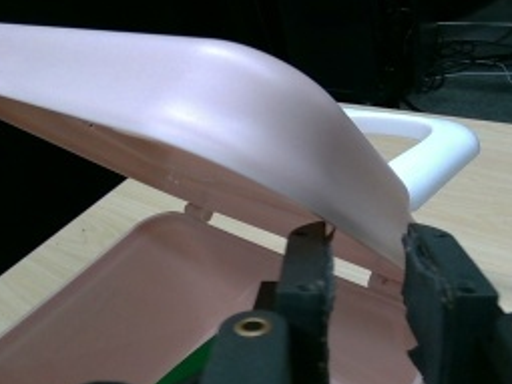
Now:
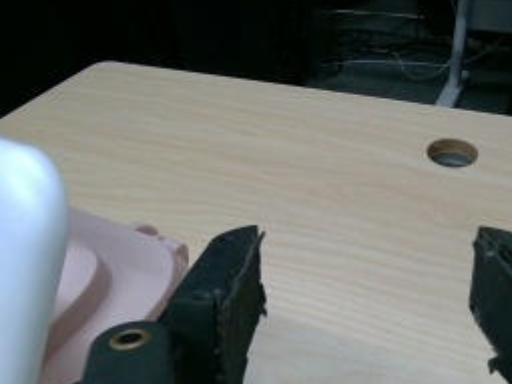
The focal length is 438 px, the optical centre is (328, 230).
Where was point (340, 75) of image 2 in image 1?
[442, 88]
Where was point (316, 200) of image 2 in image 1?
[464, 229]
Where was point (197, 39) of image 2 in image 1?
[307, 60]
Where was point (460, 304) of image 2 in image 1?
out of view
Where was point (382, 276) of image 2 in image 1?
out of view
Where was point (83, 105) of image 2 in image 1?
hidden
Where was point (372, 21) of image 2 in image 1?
[476, 31]
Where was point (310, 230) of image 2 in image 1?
hidden
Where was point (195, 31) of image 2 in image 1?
[305, 52]
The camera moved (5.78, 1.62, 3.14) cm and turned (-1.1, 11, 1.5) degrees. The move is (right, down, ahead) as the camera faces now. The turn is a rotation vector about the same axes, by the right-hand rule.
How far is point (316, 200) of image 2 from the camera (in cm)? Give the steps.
Same point in image 1: (464, 229)
Lens distortion: small
Corrected for the turn = (464, 229) rotated by (1.1, -11, -1.5) degrees = (376, 218)
Disparity in x = 376 - 316 = 60 px
Pixels from centre = 376 - 328 = 48 px
Depth = (focal length * move right - pixels from centre * move ahead) / disparity = (438 * 5.78 - 48 * 3.14) / 60 = (2531.64 - 150.72) / 60 = 2380.92 / 60 = 39.7 cm
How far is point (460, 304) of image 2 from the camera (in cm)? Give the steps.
Same point in image 1: out of view, so can't triangulate
Depth ≈ 30.7 cm
